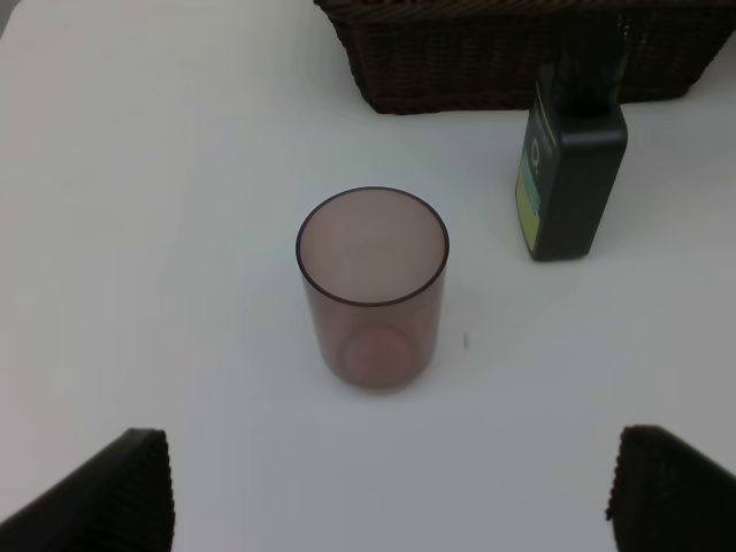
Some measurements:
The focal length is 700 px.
Moving straight along its axis, the tool tip reaches the level of the dark bottle after 253 mm.
The side-to-side move that centers the gripper on the dark bottle is 101 mm right.
Depth aside, aligning with the dark basket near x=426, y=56 needs a move of 34 mm right and 29 mm up.
To be level with the dark basket, the gripper must still advance 393 mm.
